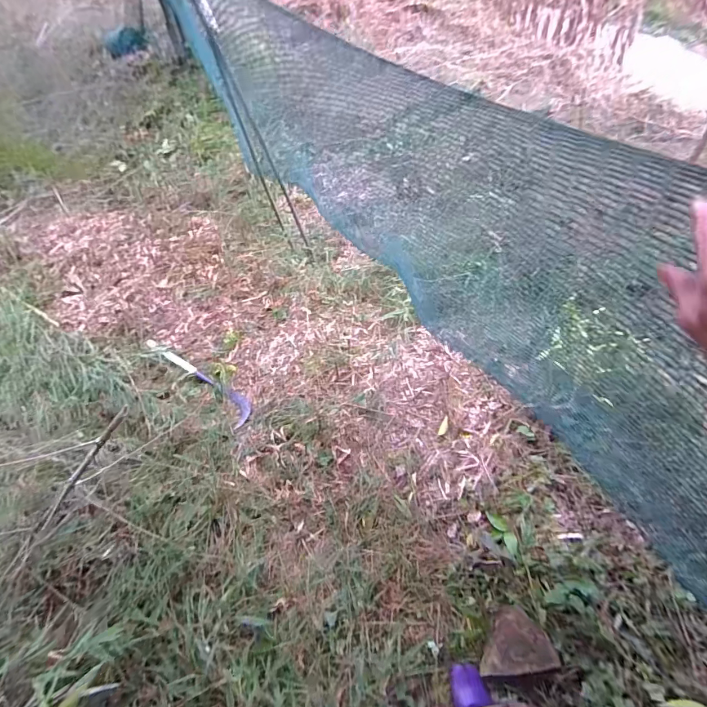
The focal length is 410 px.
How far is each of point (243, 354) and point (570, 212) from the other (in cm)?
153.6

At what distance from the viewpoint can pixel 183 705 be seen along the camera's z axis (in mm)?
999

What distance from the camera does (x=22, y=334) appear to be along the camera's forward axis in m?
1.817

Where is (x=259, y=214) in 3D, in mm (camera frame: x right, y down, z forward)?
(-582, -862, 2519)

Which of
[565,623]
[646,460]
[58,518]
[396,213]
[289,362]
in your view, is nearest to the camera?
[565,623]

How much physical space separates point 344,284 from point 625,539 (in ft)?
4.921

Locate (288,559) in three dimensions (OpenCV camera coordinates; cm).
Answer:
(-20.2, 63.6, 125.2)

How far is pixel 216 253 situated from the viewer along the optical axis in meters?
2.268

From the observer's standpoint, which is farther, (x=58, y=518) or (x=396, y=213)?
(x=396, y=213)

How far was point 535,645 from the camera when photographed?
1003mm

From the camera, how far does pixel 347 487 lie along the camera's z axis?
1.376 metres

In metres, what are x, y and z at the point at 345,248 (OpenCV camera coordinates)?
(-0.049, -0.661, 2.565)

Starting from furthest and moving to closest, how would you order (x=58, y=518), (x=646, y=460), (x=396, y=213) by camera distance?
(x=396, y=213) > (x=646, y=460) > (x=58, y=518)

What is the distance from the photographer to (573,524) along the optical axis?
1276mm

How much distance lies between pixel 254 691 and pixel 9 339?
5.851 feet

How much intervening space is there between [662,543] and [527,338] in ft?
2.734

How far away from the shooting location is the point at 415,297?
2.029 meters

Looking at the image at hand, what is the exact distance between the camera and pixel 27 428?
149.1 centimetres

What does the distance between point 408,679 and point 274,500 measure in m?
0.622

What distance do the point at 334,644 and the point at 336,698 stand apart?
0.116 m

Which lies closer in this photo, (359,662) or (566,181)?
(359,662)

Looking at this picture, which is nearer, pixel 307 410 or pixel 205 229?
pixel 307 410

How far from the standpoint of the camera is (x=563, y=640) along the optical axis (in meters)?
1.051
